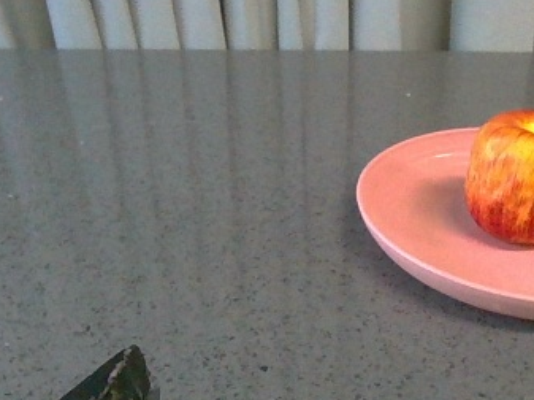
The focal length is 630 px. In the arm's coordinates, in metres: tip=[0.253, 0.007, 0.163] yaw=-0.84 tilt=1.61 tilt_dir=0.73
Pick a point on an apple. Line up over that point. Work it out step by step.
Apple: at (531, 184)
Going straight down, the gripper lands: below the picture
Offset right in the picture ≈ 0.083 m
Offset up in the picture ≈ 0.201 m
Picture right, in the arm's axes = (cos(yaw), sin(yaw)) = (cos(-0.84), sin(-0.84)) = (0.667, -0.745)
Picture up, in the arm's axes = (-sin(yaw), cos(yaw)) = (0.745, 0.667)
Move = offset right × picture right + offset up × picture up = 0.083 × (0.667, -0.745) + 0.201 × (0.745, 0.667) = (0.205, 0.072) m
Goal = tip + move = (0.253, 0.007) + (0.205, 0.072) = (0.458, 0.079) m
Distance to move = √(0.205² + 0.072²) = 0.217 m
Lined up already (within 0.02 m)? 0.217 ≥ 0.02, so no
